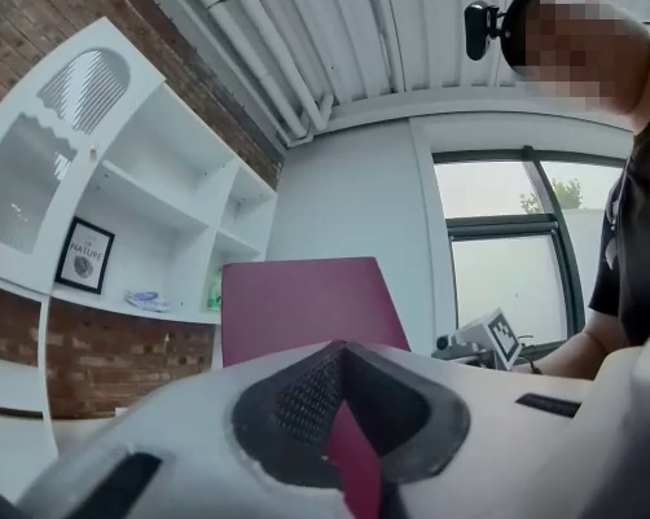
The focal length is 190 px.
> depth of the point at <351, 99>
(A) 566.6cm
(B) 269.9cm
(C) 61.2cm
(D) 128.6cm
(D) 128.6cm
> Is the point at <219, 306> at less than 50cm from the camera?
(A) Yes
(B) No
(B) No
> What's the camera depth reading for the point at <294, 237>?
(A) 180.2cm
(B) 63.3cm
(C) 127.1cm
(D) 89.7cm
(C) 127.1cm
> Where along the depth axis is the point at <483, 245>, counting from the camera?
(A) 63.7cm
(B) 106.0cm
(B) 106.0cm
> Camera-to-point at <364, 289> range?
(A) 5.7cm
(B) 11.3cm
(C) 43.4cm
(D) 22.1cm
(D) 22.1cm
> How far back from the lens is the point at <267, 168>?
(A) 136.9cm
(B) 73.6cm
(A) 136.9cm
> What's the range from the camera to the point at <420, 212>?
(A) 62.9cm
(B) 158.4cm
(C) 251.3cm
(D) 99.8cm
(D) 99.8cm
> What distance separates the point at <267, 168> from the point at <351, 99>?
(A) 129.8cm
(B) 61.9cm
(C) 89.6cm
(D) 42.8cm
(C) 89.6cm
